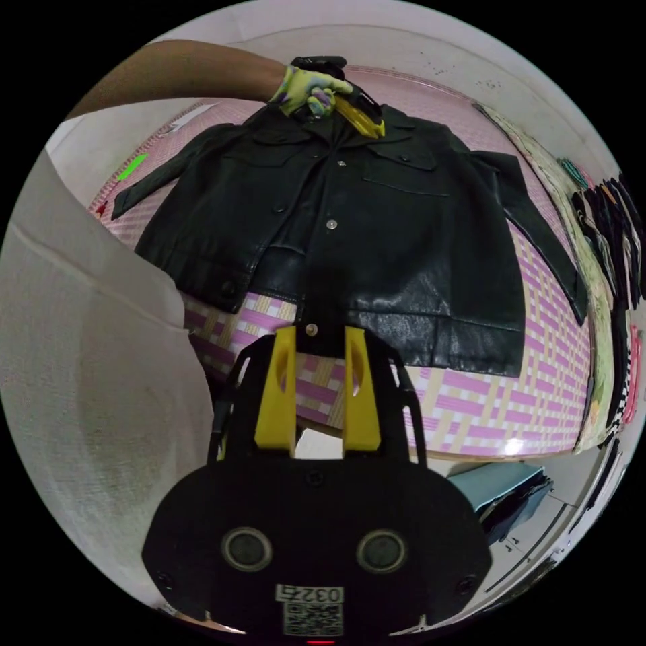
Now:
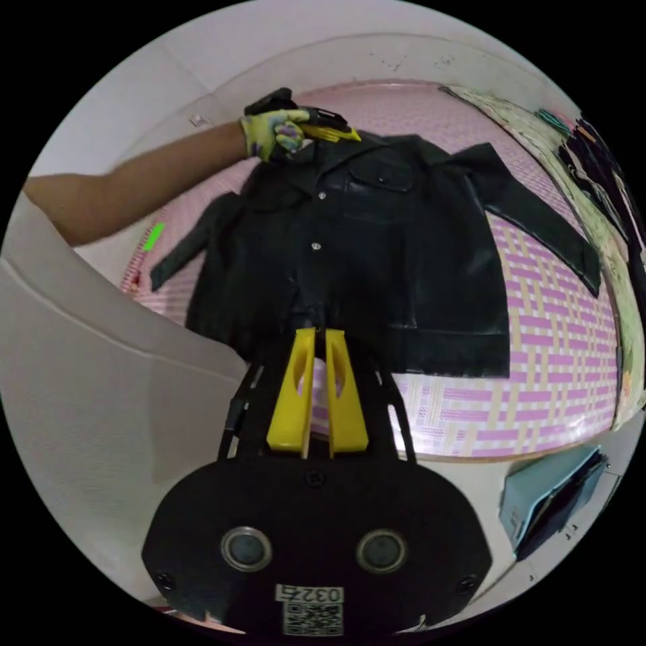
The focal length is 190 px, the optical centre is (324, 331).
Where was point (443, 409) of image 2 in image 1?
[439, 396]
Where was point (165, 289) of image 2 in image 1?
[126, 216]
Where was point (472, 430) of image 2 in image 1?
[465, 423]
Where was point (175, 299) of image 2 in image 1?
[133, 225]
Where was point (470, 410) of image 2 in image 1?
[466, 401]
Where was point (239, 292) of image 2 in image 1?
[209, 217]
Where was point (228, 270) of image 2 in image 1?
[202, 193]
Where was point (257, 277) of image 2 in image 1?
[236, 202]
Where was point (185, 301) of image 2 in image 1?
[143, 226]
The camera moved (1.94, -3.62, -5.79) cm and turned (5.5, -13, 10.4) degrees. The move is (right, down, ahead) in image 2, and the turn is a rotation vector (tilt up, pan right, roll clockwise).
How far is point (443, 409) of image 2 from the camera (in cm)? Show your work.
Same point in image 1: (439, 396)
Lens distortion: too large to triangulate
Depth ≈ 17.9 cm
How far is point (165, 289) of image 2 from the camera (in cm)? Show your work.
Same point in image 1: (126, 216)
Lens distortion: too large to triangulate
Depth ≈ 43.7 cm
